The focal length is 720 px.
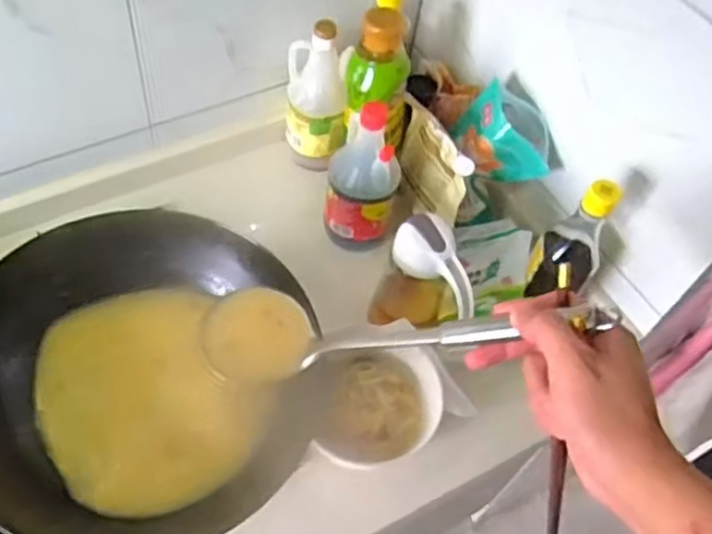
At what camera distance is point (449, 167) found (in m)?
0.90

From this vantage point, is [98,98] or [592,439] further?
[98,98]

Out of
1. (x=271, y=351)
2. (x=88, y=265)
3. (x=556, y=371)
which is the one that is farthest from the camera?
(x=88, y=265)

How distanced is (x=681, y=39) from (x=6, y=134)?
2.601 ft

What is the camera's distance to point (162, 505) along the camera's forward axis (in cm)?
59.1

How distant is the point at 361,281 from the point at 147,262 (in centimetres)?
45.4

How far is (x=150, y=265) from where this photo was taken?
2.285 ft

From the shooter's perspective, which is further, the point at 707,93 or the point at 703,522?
the point at 707,93

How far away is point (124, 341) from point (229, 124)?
435 mm

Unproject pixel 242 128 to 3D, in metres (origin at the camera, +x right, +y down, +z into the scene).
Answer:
(-0.164, -0.199, 1.029)

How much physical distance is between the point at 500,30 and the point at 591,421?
2.070 ft

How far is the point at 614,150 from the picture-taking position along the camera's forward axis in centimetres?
83.1

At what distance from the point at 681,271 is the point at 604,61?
24.5 centimetres

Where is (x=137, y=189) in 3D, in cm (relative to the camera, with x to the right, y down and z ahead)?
(-30.5, -10.8, 98.5)

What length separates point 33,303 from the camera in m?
0.64

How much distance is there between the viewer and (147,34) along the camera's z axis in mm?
918

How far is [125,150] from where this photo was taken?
963 millimetres

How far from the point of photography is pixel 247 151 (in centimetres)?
104.1

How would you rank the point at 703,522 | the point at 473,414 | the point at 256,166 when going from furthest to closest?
1. the point at 256,166
2. the point at 473,414
3. the point at 703,522

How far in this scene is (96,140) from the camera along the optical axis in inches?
37.34

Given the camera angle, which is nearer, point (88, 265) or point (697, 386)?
point (88, 265)

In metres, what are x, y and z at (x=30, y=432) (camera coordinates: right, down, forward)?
(-0.286, 0.146, 0.615)

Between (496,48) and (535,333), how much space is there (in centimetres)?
58.0
